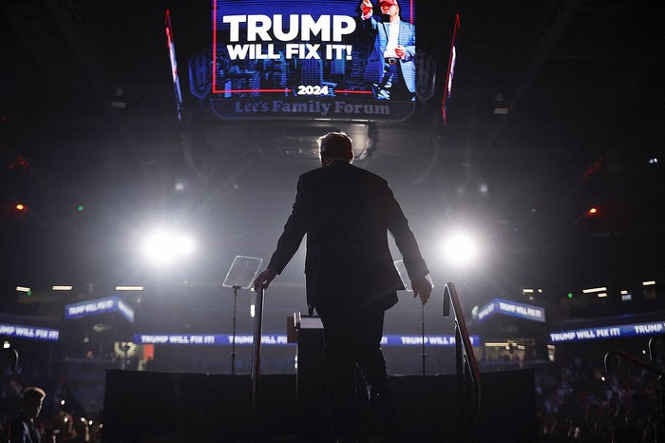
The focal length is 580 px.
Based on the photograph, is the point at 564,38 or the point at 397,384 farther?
the point at 564,38

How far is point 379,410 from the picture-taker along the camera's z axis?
317 centimetres

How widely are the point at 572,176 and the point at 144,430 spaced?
13.6m

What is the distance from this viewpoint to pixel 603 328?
21.8 metres

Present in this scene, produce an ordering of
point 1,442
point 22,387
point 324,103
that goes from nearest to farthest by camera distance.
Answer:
point 324,103
point 1,442
point 22,387

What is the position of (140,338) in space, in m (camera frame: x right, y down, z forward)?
(-6.55, 4.00, 19.62)

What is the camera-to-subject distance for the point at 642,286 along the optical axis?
86.9 ft

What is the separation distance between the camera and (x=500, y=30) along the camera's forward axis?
1068 cm

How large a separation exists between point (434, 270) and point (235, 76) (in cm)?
1572

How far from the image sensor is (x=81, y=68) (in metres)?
9.88

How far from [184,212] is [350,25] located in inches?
487

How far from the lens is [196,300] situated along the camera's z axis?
2230 centimetres

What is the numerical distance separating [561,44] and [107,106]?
8.44 meters

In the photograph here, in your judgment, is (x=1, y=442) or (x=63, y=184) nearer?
(x=1, y=442)

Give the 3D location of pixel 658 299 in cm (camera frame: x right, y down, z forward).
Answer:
(1244, 299, 2195)

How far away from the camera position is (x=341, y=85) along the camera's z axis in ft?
22.3

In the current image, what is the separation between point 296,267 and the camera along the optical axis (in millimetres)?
22562

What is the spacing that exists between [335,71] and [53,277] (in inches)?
755

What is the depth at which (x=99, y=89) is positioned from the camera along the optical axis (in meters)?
10.5

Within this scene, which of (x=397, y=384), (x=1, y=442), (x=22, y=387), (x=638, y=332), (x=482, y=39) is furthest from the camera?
(x=638, y=332)

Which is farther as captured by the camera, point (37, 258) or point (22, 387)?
point (37, 258)

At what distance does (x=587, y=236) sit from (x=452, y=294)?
20.3 m

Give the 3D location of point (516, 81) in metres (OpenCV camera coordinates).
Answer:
(3.45, -2.63, 10.81)
